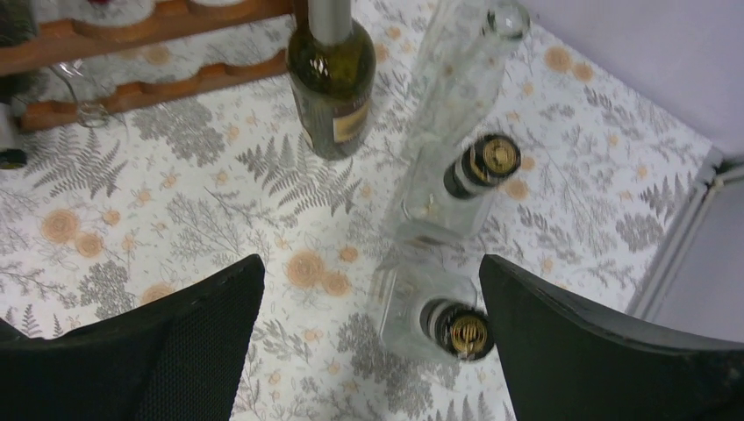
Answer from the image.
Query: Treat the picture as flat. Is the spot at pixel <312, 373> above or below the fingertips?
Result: In the picture, the spot at pixel <312, 373> is below the fingertips.
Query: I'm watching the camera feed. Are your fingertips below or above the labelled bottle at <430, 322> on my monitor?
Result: In the picture, the fingertips are above the labelled bottle at <430, 322>.
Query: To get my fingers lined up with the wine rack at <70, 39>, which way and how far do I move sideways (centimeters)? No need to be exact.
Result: Estimate: 27 cm to the left.
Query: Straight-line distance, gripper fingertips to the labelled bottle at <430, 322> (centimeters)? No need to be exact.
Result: I estimate 8 cm.
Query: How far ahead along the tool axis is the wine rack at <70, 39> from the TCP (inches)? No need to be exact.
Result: Something like 10 in.
